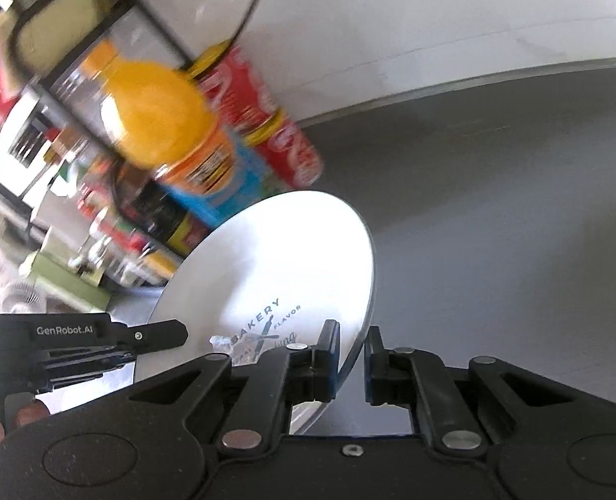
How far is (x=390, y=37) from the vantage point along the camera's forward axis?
32.4 cm

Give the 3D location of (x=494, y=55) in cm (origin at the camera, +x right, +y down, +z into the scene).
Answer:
(18.2, -19.7, 30.4)

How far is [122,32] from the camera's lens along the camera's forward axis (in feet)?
1.07

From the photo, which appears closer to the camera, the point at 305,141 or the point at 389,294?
the point at 389,294

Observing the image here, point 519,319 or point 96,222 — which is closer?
point 519,319

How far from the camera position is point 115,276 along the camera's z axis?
1.733ft

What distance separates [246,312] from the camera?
0.20 metres

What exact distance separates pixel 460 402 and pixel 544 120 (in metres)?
0.37

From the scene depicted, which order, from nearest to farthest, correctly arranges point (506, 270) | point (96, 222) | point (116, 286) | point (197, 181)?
1. point (506, 270)
2. point (197, 181)
3. point (96, 222)
4. point (116, 286)

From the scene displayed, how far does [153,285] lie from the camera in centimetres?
51.6

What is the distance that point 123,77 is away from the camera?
0.25 meters

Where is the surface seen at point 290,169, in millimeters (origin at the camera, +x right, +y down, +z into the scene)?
(-22, -94, 431)

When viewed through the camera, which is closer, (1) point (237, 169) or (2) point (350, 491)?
(2) point (350, 491)

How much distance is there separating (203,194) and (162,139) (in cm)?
6.3

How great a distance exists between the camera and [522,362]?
22.9 cm

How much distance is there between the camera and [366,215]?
38.3 cm

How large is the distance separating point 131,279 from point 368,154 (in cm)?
39.9

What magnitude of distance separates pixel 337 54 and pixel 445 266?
0.810ft

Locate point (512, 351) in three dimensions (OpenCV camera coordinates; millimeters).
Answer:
(149, 76, 237)

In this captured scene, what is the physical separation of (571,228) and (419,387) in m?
0.27

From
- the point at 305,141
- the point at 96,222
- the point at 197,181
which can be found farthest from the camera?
the point at 305,141

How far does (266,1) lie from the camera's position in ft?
1.04

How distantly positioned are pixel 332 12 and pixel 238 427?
0.37 metres
